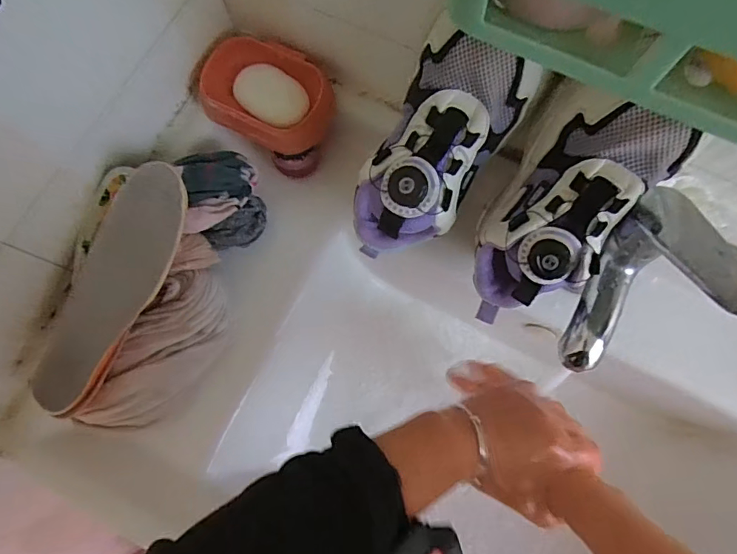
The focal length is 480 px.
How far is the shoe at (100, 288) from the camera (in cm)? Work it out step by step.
Edges: (175, 167), (47, 411)
Physical size across the line of sight ≈ 23.2 cm
Size in the image = √((175 − 47)² + (411 − 167)²) = 276 px
Distance from the camera = focal length × physical size / size in the image = 480 × 23.2 / 276 = 40.3 cm
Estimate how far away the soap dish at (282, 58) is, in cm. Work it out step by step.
Edges: (204, 62), (330, 126)
Physical size across the line of sight ≈ 13.7 cm
Size in the image = √((330 − 204)² + (126 − 62)²) = 141 px
Distance from the camera = focal length × physical size / size in the image = 480 × 13.7 / 141 = 46.6 cm
